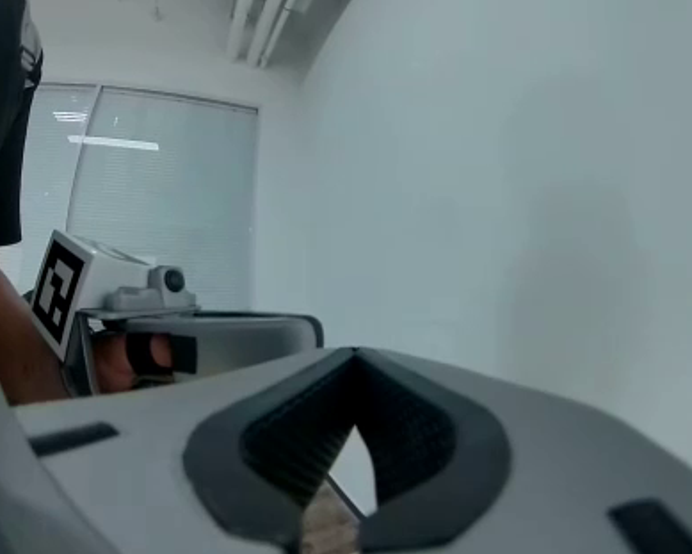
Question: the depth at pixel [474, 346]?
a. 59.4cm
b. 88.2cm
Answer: a. 59.4cm

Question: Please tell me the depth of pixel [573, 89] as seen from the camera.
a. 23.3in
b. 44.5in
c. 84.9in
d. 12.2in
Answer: d. 12.2in

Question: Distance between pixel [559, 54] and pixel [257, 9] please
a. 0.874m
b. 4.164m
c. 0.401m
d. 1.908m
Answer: d. 1.908m

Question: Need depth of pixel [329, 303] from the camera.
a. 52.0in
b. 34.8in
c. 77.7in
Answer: a. 52.0in

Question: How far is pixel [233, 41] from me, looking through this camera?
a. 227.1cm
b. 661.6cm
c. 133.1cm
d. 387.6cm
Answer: c. 133.1cm

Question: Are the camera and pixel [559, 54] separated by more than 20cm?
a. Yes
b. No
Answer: a. Yes

